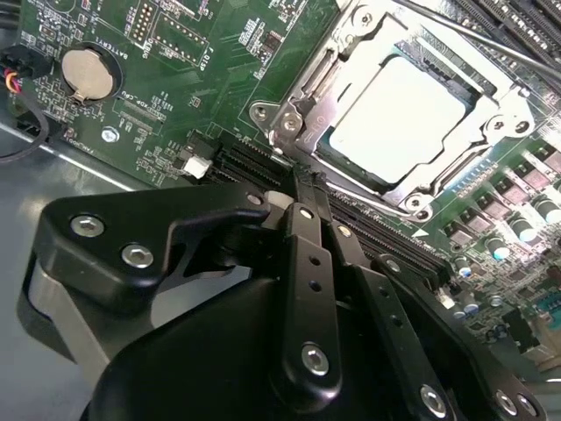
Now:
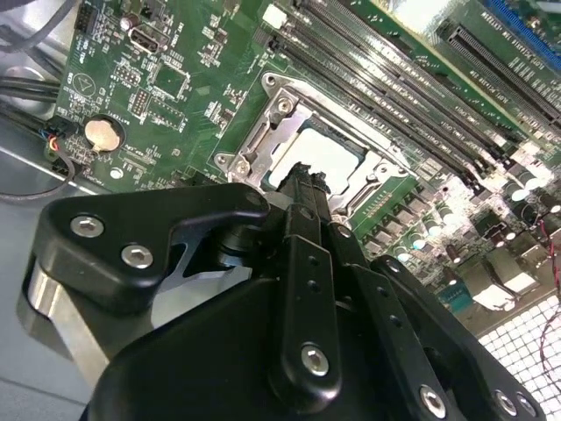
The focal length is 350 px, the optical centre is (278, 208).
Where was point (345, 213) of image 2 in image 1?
[430, 191]
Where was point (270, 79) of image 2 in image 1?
out of view
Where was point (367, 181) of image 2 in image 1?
[470, 144]
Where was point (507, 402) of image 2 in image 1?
on the gripper
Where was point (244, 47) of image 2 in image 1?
out of view
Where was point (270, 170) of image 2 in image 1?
[332, 126]
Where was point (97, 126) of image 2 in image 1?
[80, 60]
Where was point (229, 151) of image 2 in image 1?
[271, 99]
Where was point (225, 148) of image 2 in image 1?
[267, 95]
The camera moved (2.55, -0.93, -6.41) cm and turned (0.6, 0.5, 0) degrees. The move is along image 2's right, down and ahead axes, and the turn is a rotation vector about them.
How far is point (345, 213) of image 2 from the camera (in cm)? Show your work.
Match in image 1: (430, 191)
Lens distortion: small
Without the rotation = (430, 191) rotated by (-0.6, -0.5, 0) degrees = (426, 195)
Parallax in x = 426 - 345 = 81 px
Pixels from centre = 426 - 278 = 148 px
Depth = (focal length × move right - pixels from centre × move ahead) / parallax = (350 × 2.55 - 148 × (-6.41)) / 81 = (892.5 - (-948.68)) / 81 = 1841.18 / 81 = 22.7 cm
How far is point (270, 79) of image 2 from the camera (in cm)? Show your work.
Match in image 1: out of view, so can't triangulate
Depth by eye ≈ 18.3 cm
